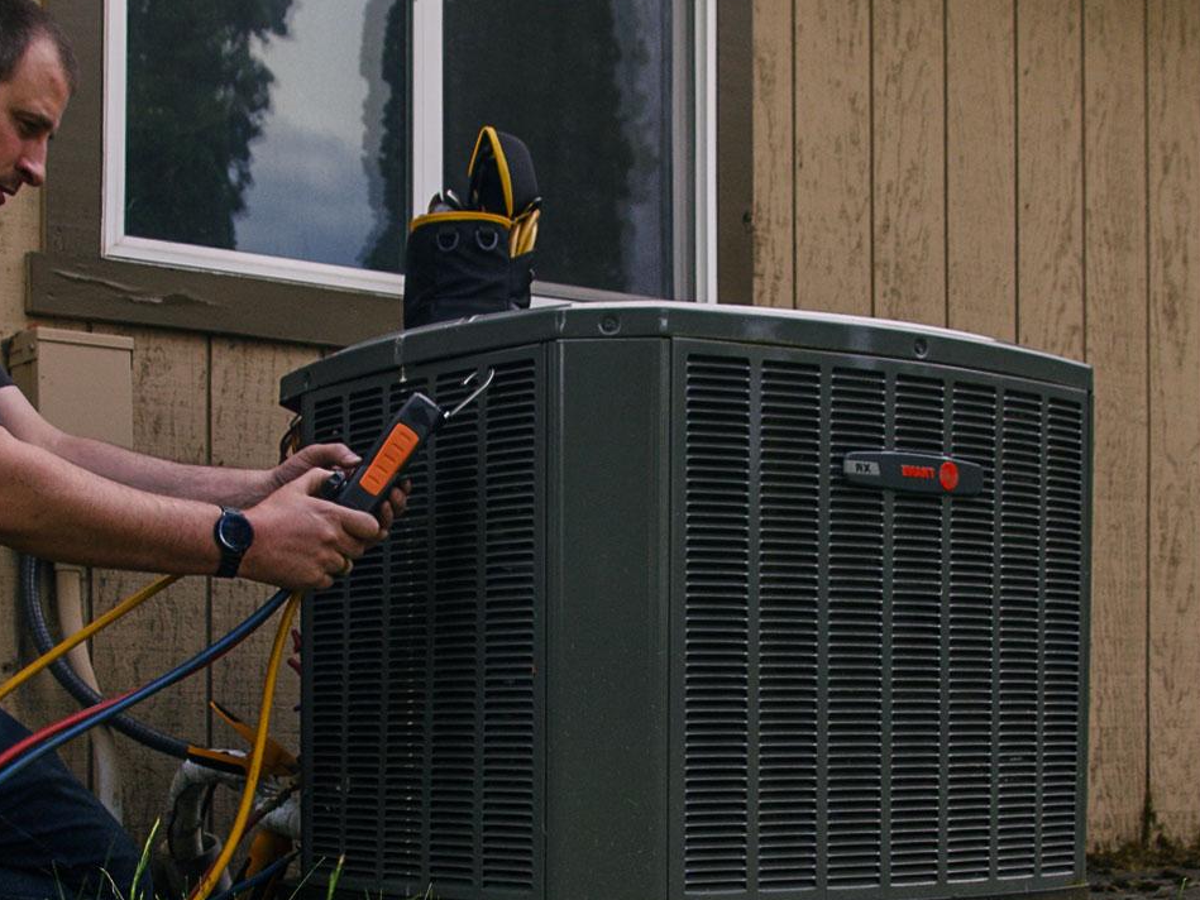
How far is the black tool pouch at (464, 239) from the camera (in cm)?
294.1
